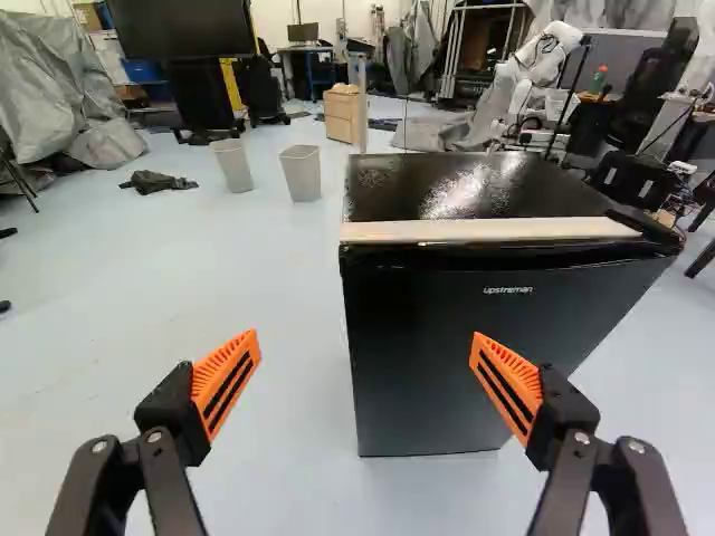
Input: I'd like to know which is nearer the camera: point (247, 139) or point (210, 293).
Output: The nearer one is point (210, 293).
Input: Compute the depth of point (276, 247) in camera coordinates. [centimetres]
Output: Looks like 179 centimeters.
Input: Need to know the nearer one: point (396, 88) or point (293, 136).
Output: Point (293, 136) is closer to the camera.
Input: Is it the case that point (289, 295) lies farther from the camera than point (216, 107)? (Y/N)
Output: N
